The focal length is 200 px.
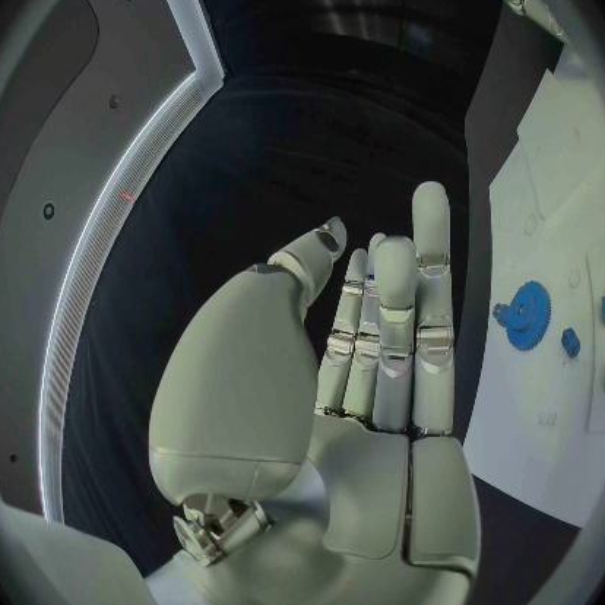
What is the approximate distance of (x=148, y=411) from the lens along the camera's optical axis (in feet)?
1.958

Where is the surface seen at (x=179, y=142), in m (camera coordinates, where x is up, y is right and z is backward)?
(0.787, -0.759, -0.932)

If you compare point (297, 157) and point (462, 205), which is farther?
point (297, 157)

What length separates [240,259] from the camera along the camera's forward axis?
647mm

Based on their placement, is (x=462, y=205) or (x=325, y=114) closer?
(x=462, y=205)

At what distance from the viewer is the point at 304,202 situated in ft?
2.116

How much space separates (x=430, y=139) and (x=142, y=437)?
154.1cm

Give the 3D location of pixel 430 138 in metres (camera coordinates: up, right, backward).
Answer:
(0.555, 0.541, -0.627)

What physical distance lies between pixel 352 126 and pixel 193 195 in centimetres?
73.8

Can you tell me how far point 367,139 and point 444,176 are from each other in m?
0.321

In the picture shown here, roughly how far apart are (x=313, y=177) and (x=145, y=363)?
874mm

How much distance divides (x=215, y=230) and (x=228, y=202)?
0.105 meters

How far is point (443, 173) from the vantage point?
57.7 cm

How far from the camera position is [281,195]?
672mm

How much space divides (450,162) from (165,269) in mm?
1212

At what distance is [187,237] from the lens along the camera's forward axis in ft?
2.370

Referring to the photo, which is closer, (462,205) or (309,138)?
(462,205)

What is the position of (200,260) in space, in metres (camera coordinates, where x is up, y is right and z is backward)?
(0.124, -0.379, -0.681)

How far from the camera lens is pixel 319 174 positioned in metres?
0.662

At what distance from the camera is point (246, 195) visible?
0.707 meters

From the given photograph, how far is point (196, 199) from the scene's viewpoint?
76.2cm
